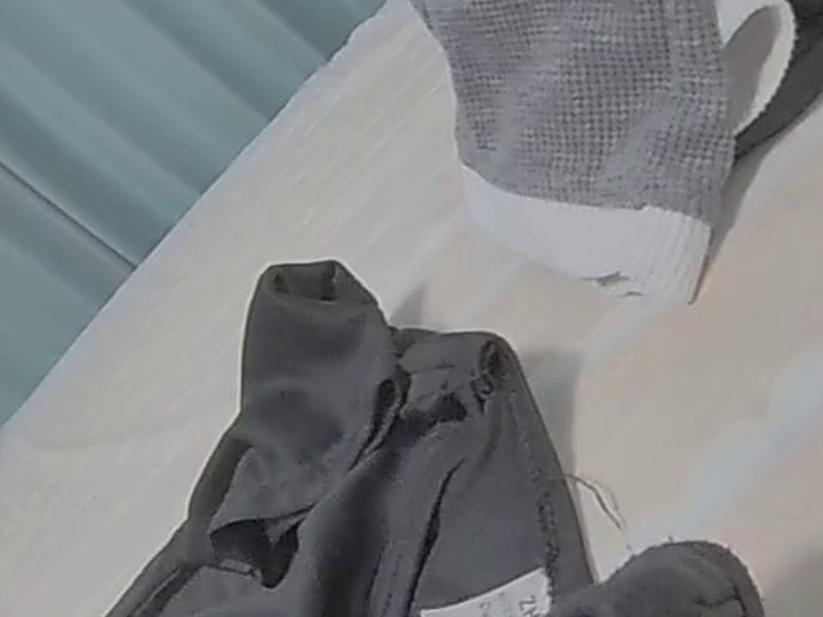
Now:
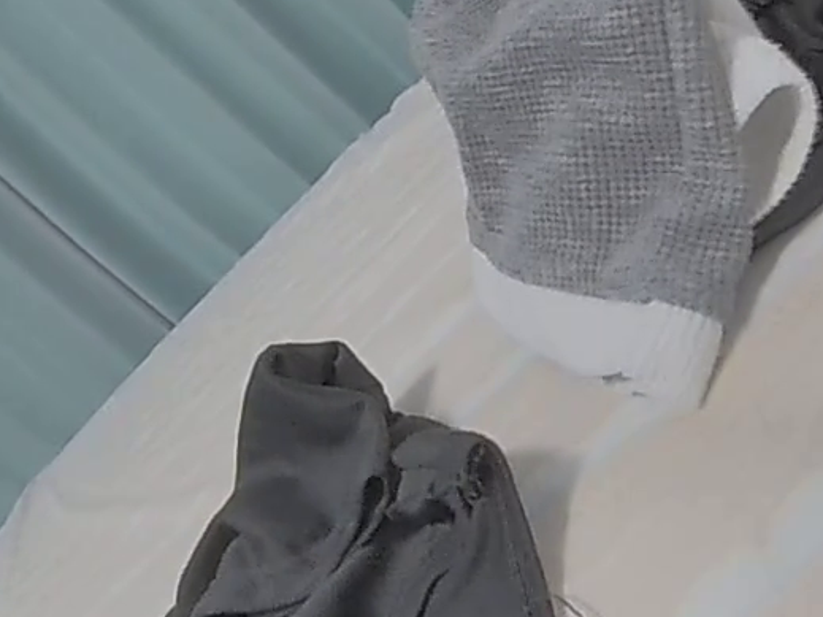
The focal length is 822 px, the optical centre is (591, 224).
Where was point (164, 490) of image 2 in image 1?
[149, 423]
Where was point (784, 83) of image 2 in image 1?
[764, 5]
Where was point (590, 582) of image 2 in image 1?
[600, 462]
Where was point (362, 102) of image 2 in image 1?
[317, 37]
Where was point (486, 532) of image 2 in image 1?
[497, 423]
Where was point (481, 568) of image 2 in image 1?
[494, 458]
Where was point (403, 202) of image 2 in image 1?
[374, 129]
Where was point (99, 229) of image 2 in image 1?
[55, 173]
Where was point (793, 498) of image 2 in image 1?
[784, 373]
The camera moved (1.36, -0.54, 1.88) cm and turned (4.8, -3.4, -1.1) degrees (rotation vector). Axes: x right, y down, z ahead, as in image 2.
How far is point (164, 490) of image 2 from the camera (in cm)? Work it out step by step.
Match in image 1: (149, 423)
Lens distortion: too large to triangulate
Depth by eye ≈ 53.2 cm
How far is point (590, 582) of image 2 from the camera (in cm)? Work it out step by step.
Match in image 1: (600, 462)
Lens distortion: too large to triangulate
Depth by eye ≈ 18.4 cm
